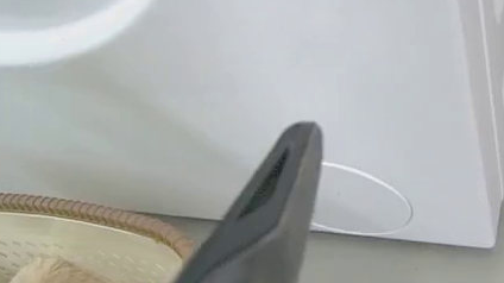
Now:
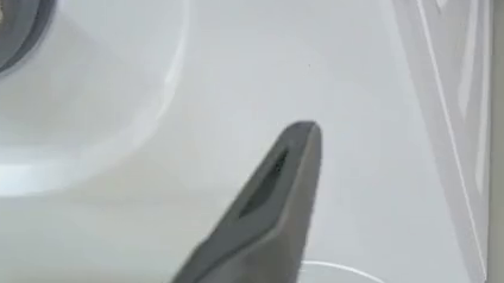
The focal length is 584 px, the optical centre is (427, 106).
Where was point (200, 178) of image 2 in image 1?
[206, 60]
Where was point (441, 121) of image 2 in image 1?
[478, 16]
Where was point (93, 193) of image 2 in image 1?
[92, 68]
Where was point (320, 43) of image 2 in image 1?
out of view
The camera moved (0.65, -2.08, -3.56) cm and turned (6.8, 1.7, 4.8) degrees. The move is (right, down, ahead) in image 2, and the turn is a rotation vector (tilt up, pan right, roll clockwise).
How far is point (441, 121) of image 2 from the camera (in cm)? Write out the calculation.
Same point in image 1: (478, 16)
Lens distortion: small
With the camera's turn undone = (478, 16) rotated by (-6.8, -1.7, -4.8) degrees = (455, 83)
Shift in y = 83 - 121 = -38 px
Pixels from centre = 83 - 106 = -23 px
Depth = (focal length * move down - pixels from centre * move ahead) / shift = (584 * (-2.08) - (-23) * (-3.56)) / (-38) = (-1214.72 - 81.88) / (-38) = -1296.6 / (-38) = 34.1 cm
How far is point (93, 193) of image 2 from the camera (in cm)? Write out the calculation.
Same point in image 1: (92, 68)
Lens distortion: small
With the camera's turn undone = (92, 68) rotated by (-6.8, -1.7, -4.8) degrees = (69, 167)
Shift in y = 167 - 193 = -26 px
Pixels from centre = 167 - 106 = 61 px
Depth = (focal length * move down - pixels from centre * move ahead) / shift = (584 * (-2.08) - 61 * (-3.56)) / (-26) = (-1214.72 - (-217.16)) / (-26) = -997.56 / (-26) = 38.4 cm
